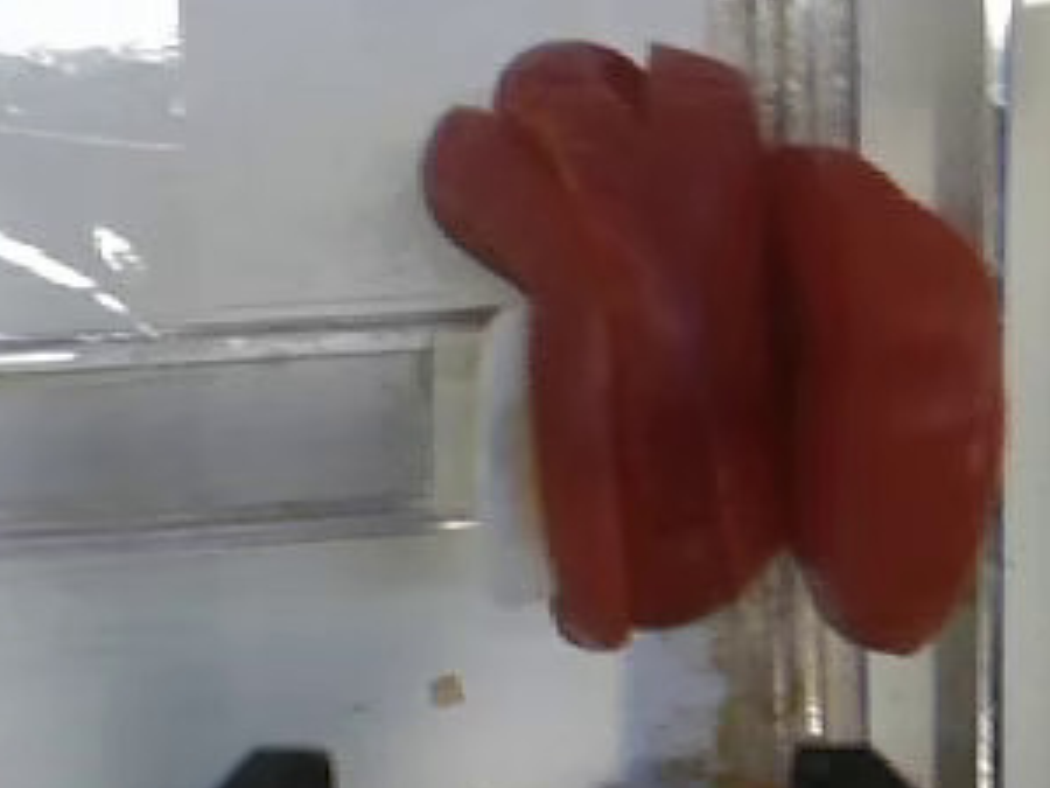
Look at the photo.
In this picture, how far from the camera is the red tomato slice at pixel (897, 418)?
20 cm
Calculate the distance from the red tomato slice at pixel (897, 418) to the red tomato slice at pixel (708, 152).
4 cm
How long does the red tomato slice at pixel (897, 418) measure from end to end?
6 cm
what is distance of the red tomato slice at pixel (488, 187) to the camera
22 cm
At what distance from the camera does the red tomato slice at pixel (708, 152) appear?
21 cm
